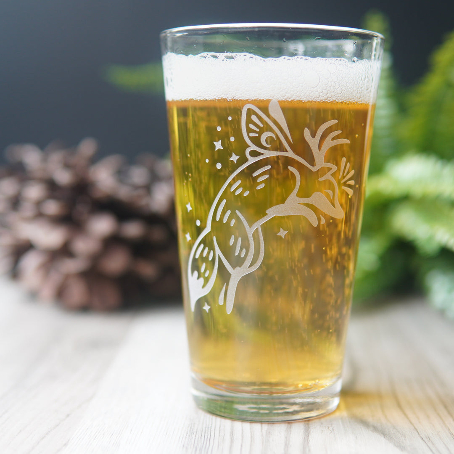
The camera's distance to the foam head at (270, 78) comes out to 12 in.
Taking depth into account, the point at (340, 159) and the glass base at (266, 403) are 4 in apart.
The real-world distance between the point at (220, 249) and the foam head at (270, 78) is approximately 3 in.
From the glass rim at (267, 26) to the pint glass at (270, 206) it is 3 in.
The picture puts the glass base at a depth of 13 in.
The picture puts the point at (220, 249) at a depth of 13 in.
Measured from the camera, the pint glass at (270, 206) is 13 in away.
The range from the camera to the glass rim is 12 in.
